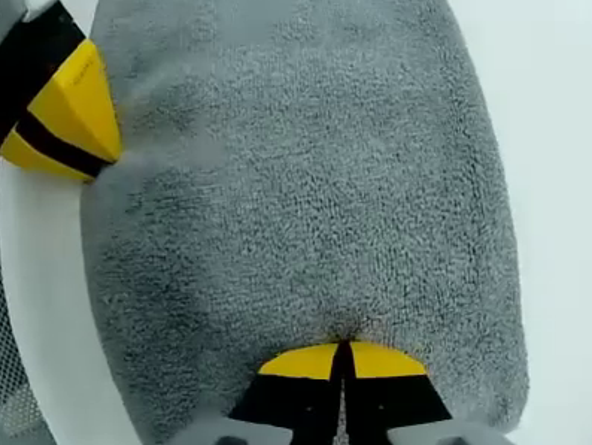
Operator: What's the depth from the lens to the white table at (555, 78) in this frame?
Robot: About 5.5 inches from the camera.
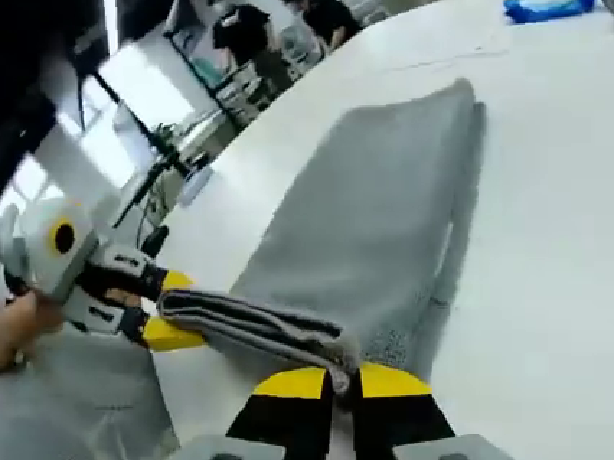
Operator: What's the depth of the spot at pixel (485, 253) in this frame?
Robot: About 6.1 inches from the camera.
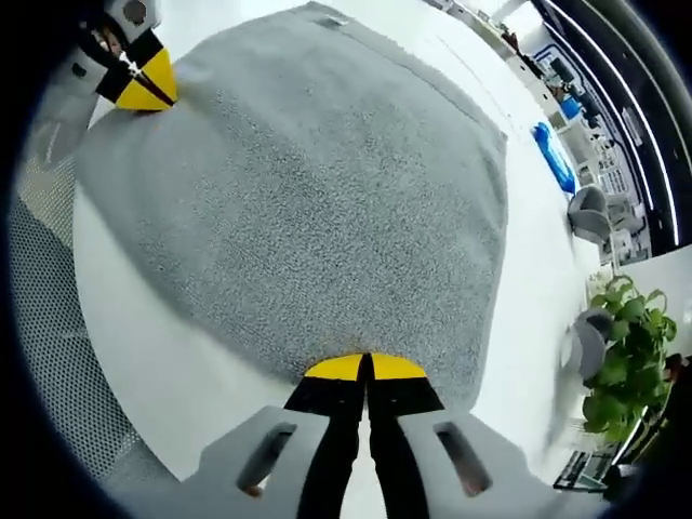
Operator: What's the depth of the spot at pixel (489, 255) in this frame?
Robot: About 6.8 inches from the camera.
